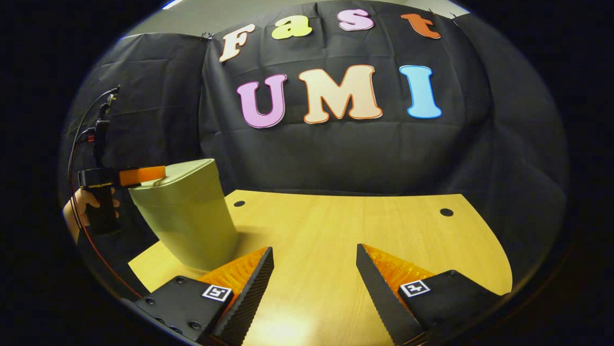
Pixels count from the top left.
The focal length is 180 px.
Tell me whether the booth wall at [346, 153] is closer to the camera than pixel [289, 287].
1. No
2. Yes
1
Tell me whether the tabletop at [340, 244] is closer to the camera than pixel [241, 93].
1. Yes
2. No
1
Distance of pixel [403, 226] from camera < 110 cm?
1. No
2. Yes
2
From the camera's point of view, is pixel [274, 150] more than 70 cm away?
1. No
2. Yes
2
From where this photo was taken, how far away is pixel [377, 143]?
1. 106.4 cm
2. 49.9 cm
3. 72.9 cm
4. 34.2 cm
3
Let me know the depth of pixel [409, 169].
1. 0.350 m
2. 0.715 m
2
